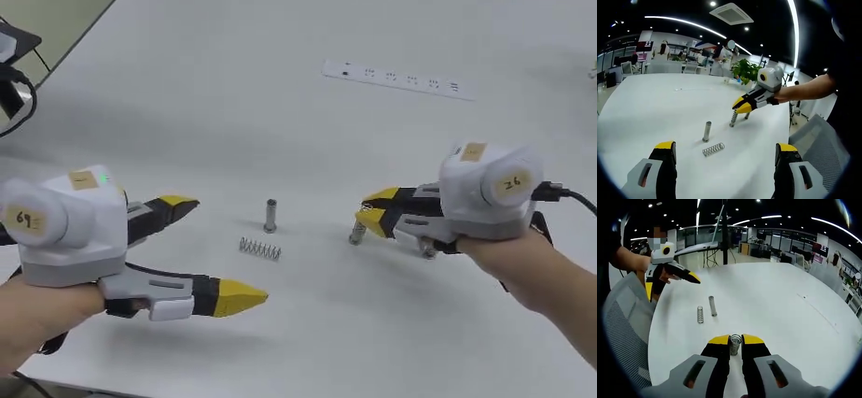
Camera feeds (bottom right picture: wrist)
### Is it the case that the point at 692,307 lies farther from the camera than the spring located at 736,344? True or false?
true

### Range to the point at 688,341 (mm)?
Maybe 157 millimetres.

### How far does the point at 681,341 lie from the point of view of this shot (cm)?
About 15.4 centimetres from the camera.

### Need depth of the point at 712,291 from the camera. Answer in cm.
Approximately 32.0 centimetres.

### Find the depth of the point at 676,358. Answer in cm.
The point at 676,358 sits about 11.8 centimetres away.

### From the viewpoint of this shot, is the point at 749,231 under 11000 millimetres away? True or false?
true

